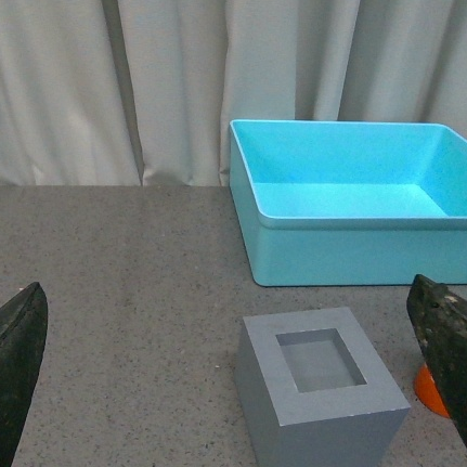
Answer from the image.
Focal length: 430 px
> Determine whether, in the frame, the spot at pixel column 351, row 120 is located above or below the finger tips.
above
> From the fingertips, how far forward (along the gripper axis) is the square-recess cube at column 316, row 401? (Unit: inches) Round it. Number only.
4
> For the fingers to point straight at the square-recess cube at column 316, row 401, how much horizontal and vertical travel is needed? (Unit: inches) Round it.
3 to the right; 7 down
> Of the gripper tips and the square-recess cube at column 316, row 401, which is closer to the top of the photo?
the gripper tips
